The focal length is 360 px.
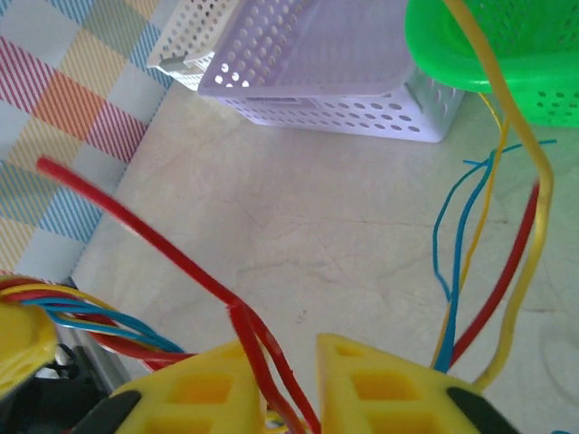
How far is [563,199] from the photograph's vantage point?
0.199 metres

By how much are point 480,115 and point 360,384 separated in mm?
241

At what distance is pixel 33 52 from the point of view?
1.878 ft

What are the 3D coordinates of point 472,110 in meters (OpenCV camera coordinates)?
(0.135, -0.078, 0.254)

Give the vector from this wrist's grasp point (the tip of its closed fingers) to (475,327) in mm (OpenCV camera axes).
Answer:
(105, 26, 105)

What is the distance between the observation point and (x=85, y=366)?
0.458 metres

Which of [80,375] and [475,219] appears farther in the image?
[80,375]

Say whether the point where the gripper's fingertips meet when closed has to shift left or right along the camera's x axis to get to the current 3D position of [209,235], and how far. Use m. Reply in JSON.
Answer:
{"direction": "left", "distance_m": 0.088}

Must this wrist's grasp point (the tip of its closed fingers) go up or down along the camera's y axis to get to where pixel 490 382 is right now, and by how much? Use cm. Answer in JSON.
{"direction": "down", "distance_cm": 5.1}

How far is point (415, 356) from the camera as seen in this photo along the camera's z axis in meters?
0.218

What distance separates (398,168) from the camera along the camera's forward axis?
277 millimetres

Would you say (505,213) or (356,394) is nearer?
(356,394)

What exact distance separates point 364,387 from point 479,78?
5.57 inches

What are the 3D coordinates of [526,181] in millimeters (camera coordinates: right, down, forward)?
(147, -23, 215)

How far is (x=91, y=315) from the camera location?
12.8 cm

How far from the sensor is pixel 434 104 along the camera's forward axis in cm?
23.2

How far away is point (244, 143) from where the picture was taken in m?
0.432

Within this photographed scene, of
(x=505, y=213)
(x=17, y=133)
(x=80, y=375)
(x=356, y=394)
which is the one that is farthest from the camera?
(x=17, y=133)

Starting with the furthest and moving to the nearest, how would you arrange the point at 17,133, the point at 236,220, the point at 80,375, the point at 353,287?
1. the point at 17,133
2. the point at 80,375
3. the point at 236,220
4. the point at 353,287

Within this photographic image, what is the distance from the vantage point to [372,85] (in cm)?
21.2

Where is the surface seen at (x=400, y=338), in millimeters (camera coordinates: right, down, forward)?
(74, 77, 228)

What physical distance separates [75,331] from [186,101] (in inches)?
15.97

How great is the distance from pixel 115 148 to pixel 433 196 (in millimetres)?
627

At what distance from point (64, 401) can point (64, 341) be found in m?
0.189

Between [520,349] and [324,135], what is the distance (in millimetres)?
236

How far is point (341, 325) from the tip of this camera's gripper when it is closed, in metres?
0.175

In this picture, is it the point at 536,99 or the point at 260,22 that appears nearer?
the point at 536,99
